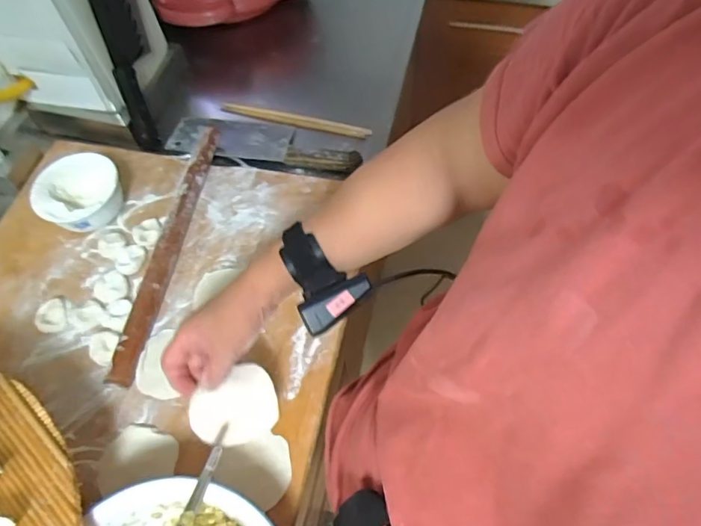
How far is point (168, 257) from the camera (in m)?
0.621
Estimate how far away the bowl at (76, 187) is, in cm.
65.1
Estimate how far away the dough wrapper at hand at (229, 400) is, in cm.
47.6
